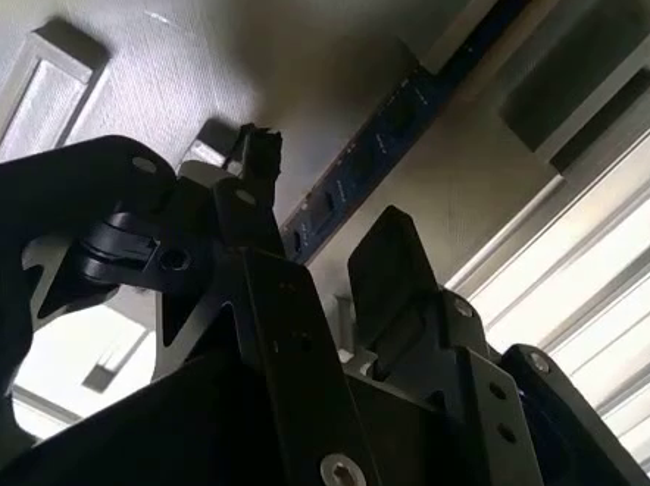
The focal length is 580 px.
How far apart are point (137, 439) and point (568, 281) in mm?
164

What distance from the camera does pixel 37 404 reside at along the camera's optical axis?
0.734 feet

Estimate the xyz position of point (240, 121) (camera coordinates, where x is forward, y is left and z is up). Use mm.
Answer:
(156, 23, 33)

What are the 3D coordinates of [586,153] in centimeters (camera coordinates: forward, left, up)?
(14.1, -6.2, 2.2)

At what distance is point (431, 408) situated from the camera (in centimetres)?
9.2

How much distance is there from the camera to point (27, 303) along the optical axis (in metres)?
0.071

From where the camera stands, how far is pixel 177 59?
0.485 feet

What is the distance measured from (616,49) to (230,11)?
9.3 centimetres

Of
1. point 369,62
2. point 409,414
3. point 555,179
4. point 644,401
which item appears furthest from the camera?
point 644,401

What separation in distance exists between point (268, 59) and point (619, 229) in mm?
120

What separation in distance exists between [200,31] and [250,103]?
0.073ft

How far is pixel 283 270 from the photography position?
0.093 meters

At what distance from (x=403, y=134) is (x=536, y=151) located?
0.032 meters

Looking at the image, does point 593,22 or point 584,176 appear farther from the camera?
point 584,176

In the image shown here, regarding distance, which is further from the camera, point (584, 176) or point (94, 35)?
point (584, 176)

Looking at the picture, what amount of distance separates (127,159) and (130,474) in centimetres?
6.1

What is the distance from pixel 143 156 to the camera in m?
0.108

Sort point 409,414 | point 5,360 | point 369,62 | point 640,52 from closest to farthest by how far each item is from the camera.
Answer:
point 5,360, point 409,414, point 640,52, point 369,62

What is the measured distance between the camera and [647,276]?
0.635 feet

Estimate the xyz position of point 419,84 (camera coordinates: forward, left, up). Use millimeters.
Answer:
(141, -23, 39)

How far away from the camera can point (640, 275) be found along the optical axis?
193 mm

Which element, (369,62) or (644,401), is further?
(644,401)

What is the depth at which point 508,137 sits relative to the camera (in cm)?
16.1
